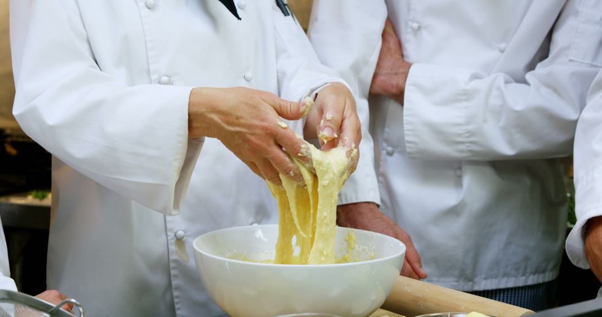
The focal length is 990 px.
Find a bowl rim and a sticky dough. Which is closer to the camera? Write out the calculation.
Bowl rim: at (299, 265), depth ≈ 123.2 cm
Sticky dough: at (310, 209), depth ≈ 141.3 cm
Compare the depths: 123.2 < 141.3
Answer: bowl rim
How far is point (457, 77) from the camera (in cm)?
180.7
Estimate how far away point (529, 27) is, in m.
1.813
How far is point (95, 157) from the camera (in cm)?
137.8
